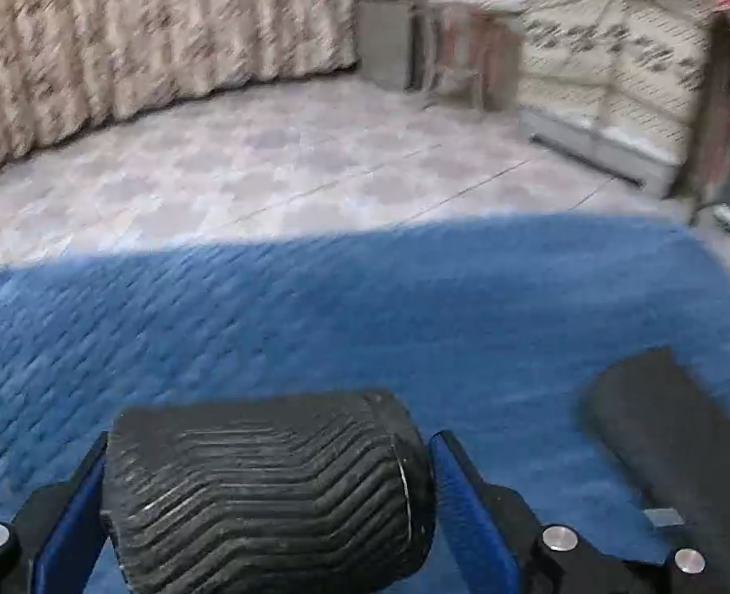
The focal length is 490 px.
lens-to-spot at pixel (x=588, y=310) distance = 0.278 m
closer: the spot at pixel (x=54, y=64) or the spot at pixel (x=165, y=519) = the spot at pixel (x=165, y=519)
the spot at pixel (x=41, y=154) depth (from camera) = 1.769 m
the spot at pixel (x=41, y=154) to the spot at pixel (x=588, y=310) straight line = 2.234 m
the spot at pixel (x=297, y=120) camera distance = 2.069 m
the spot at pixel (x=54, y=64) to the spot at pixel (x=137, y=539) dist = 2.230 m
